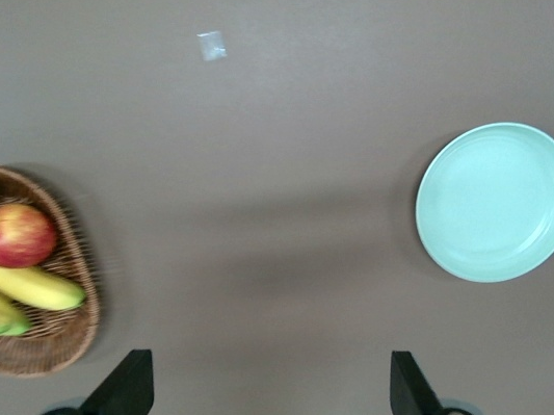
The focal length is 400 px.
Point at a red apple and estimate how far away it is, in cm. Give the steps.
Pixel: (15, 236)
Endpoints: (9, 267), (25, 205)
Size in pixels = sqrt((25 - 9)^2 + (267 - 205)^2) = 64 px
Actual size ≈ 7.2 cm
Distance from the camera = focal length * actual size / size in pixels = 400 * 7.2 / 64 = 45.0 cm
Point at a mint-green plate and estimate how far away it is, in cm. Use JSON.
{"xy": [496, 203], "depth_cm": 50.6}
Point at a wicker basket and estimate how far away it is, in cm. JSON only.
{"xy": [61, 339], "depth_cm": 52.9}
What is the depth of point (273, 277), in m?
0.527
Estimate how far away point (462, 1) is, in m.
0.458
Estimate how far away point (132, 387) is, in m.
0.131
